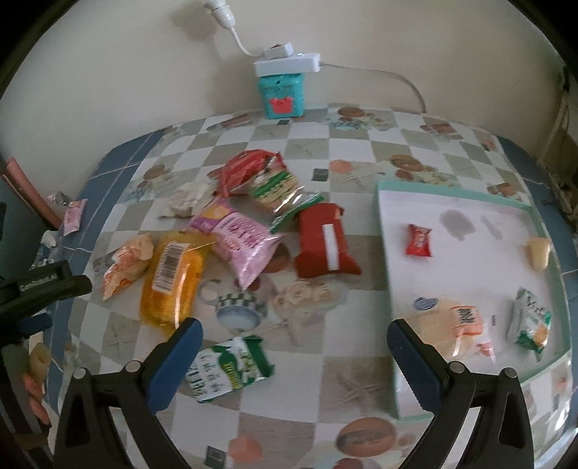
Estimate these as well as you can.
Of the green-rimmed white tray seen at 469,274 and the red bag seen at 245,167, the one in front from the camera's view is the green-rimmed white tray.
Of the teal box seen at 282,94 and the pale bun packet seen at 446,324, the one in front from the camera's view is the pale bun packet.
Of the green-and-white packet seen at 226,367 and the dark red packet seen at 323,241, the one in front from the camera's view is the green-and-white packet.
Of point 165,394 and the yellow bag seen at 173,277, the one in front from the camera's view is point 165,394.
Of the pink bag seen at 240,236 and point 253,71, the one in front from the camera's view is the pink bag seen at 240,236.
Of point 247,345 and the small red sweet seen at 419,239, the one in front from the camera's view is point 247,345.
